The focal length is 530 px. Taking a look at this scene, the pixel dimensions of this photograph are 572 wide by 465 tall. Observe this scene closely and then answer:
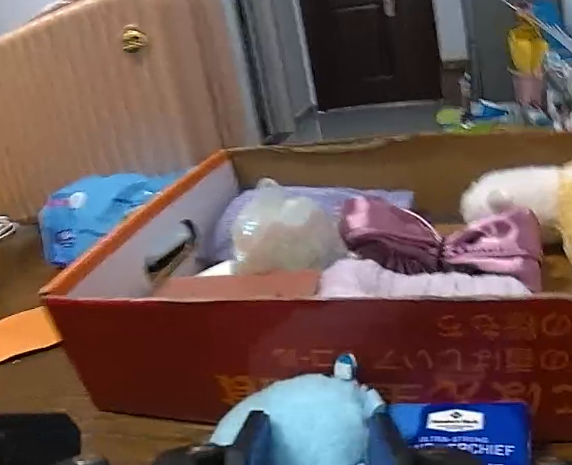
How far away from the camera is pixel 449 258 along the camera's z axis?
263mm

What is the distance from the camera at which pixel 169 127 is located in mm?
473

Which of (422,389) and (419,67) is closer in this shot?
(422,389)

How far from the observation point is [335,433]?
0.132 m

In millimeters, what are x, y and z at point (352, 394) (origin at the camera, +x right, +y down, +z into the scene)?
(19, 46, 145)

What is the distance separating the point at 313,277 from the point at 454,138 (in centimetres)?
15.7

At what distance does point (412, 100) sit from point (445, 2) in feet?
3.017

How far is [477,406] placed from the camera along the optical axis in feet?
0.551

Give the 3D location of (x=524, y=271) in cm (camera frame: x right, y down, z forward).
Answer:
(11.4, 1.7, 23.6)

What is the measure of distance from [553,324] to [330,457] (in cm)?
8.2

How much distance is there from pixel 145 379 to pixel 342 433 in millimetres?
120

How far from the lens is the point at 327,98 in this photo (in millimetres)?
4567

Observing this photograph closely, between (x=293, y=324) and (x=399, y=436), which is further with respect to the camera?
(x=293, y=324)

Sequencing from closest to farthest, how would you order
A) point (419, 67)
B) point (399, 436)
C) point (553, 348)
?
point (399, 436) < point (553, 348) < point (419, 67)

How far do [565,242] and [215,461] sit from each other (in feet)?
0.784

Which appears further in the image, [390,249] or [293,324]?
[390,249]

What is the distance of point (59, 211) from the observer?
0.425 metres

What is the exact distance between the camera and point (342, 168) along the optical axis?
1.247 feet

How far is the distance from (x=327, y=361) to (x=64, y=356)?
0.199 meters

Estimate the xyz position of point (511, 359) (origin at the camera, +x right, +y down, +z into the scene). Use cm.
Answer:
(7.5, 4.1, 16.0)

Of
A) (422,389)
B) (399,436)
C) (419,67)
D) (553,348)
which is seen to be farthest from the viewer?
(419,67)

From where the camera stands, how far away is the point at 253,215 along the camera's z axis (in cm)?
28.3

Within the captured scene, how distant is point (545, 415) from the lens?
166 millimetres
